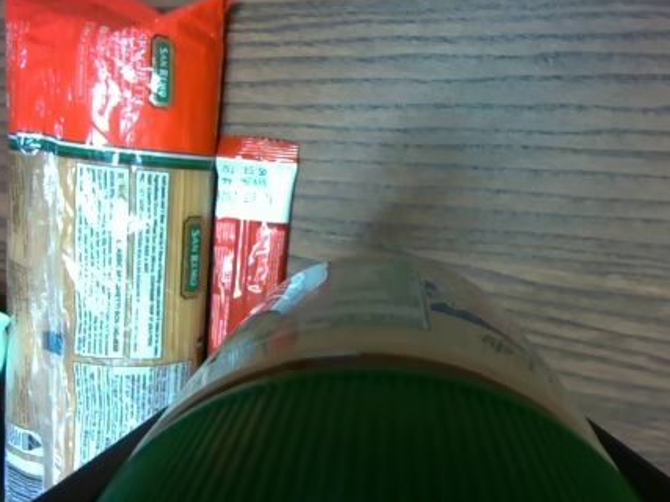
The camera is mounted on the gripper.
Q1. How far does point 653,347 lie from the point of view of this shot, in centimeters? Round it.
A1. Approx. 20 centimeters

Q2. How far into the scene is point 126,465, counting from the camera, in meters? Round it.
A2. Approx. 0.06 meters

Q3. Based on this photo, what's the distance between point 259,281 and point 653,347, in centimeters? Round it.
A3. Approx. 17 centimeters

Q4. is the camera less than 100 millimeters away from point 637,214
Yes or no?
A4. No

